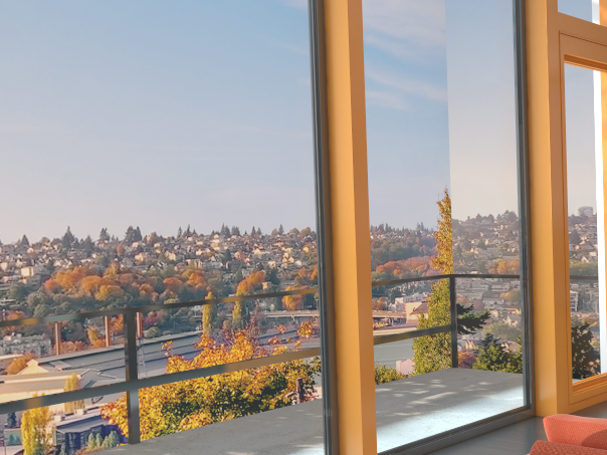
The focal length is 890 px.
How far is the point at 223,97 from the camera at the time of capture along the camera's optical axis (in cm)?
420

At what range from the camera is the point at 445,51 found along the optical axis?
5.41 meters

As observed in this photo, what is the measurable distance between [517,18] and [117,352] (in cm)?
367

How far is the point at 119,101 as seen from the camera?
382 centimetres

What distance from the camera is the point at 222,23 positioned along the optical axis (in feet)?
13.8

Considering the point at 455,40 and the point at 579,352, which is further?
the point at 579,352

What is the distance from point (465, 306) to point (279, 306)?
157cm

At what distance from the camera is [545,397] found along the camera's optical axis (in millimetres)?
5941

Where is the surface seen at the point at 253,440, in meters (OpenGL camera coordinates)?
(-0.24, -1.02, -4.28)

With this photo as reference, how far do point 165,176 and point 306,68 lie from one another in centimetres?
105

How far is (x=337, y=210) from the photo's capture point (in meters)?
4.61

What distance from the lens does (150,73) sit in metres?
3.93

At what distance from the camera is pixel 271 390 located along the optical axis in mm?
4363

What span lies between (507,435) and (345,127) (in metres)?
2.30

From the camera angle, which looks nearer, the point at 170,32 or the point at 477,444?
the point at 170,32

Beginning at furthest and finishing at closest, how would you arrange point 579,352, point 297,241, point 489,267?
point 579,352
point 489,267
point 297,241

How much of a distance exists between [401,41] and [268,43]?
103 cm

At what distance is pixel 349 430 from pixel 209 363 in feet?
3.04

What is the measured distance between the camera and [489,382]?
223 inches

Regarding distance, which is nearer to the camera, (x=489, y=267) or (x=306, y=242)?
(x=306, y=242)

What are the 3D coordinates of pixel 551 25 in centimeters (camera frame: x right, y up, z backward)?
(166, 136, -592)

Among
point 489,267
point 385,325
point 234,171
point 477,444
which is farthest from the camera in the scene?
point 489,267

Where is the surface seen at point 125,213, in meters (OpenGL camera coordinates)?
(-0.74, 0.06, -3.82)
